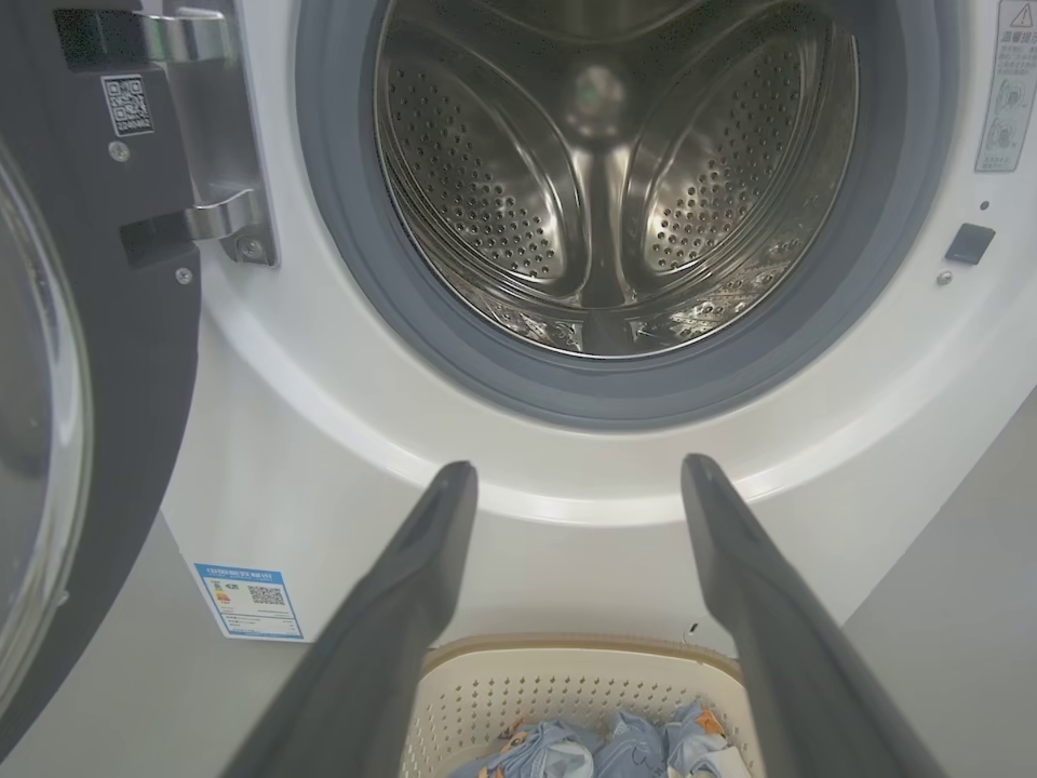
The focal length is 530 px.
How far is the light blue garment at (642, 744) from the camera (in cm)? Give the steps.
True size ≈ 4.5 cm
Endpoints: (605, 744), (663, 744)
Apparent size = 663 - 605 = 58 px
Depth = focal length * true size / apparent size = 530 * 4.5 / 58 = 41.1 cm
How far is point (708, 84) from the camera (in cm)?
52.7
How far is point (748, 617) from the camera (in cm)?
7.4
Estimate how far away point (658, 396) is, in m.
0.36
